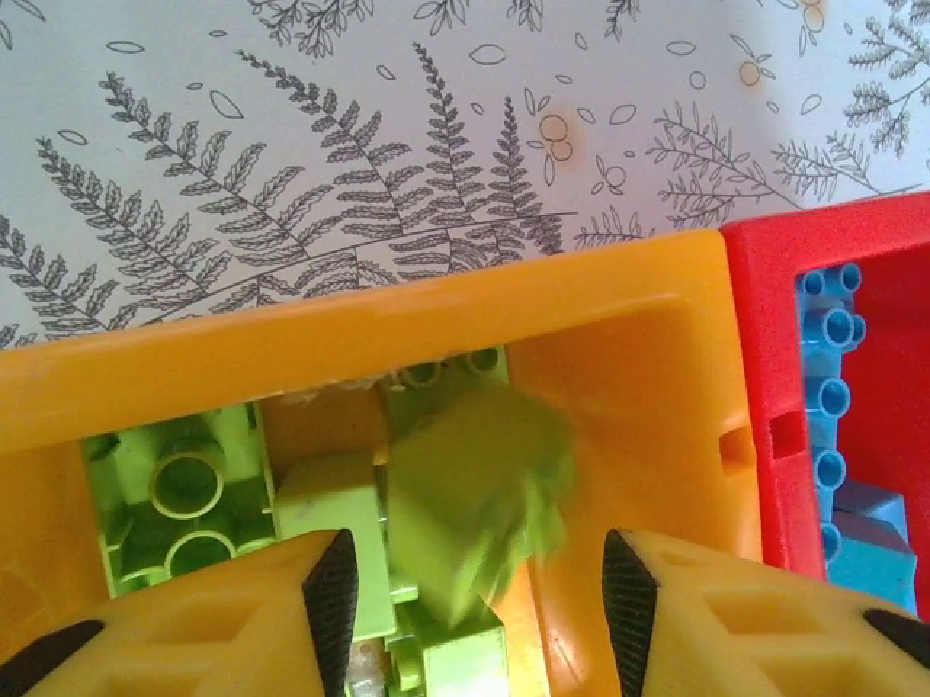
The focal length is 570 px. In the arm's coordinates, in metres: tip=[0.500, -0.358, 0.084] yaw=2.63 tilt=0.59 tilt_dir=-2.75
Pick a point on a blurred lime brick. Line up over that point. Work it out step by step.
Blurred lime brick: pixel (472, 494)
Where the gripper would land: (438, 520)
Gap right in the picture ~ 0.006 m
Gap up in the picture ~ 0.006 m
Picture right, in the arm's axes = (cos(yaw), sin(yaw)) = (cos(2.63), sin(2.63)) = (-0.872, 0.490)
Picture up, in the arm's axes = (-sin(yaw), cos(yaw)) = (-0.490, -0.872)
Move = gap right * picture right + gap up * picture up = 0.006 * (-0.872, 0.490) + 0.006 * (-0.490, -0.872) = (-0.008, -0.002) m
Target = tip + move = (0.500, -0.358) + (-0.008, -0.002) = (0.492, -0.360) m
Distance to move = sqrt((-0.008)**2 + (-0.002)**2) = 0.008 m
Lined up before the move (within 0.02 m)? 0.008 < 0.02, so yes
